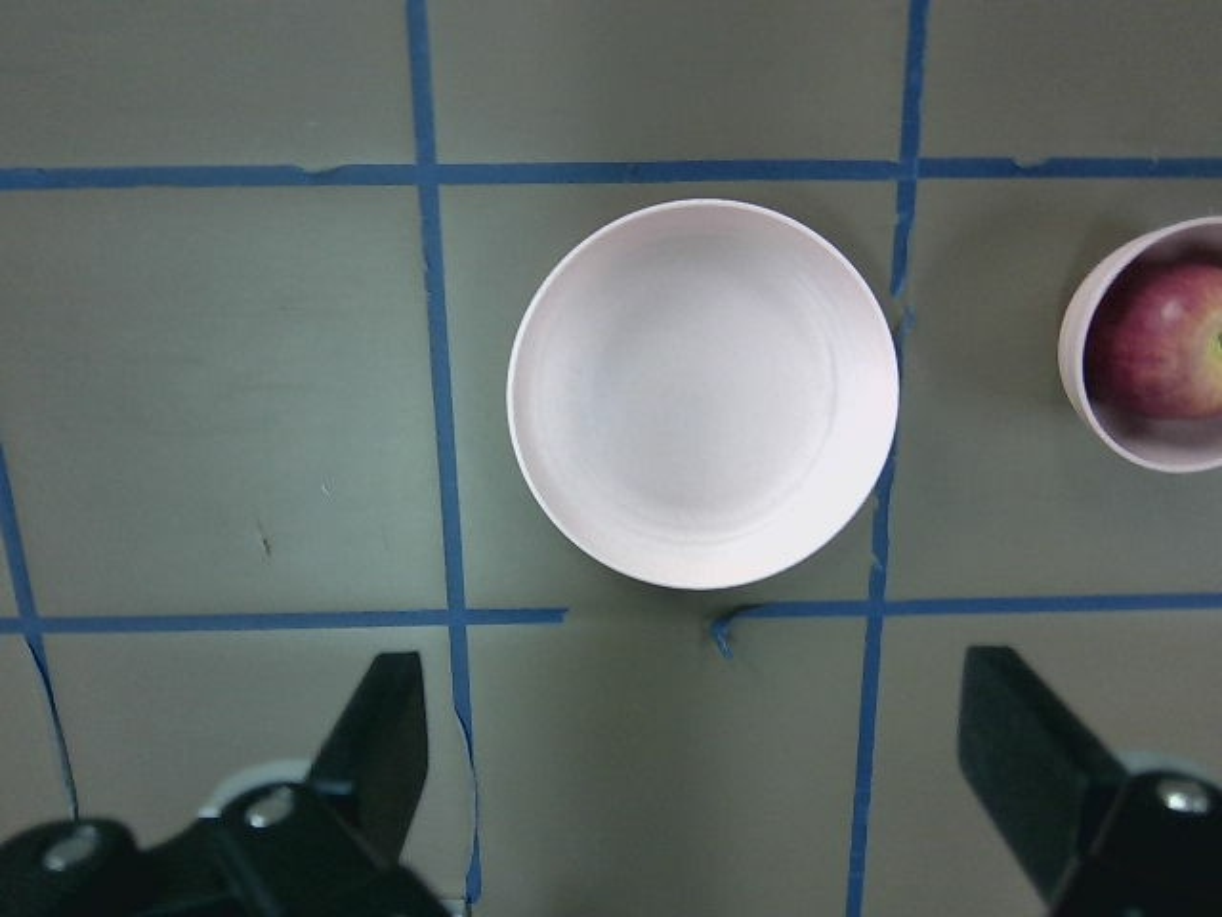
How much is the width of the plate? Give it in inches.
7.7 inches
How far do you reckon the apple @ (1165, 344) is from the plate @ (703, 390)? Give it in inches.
8.6 inches
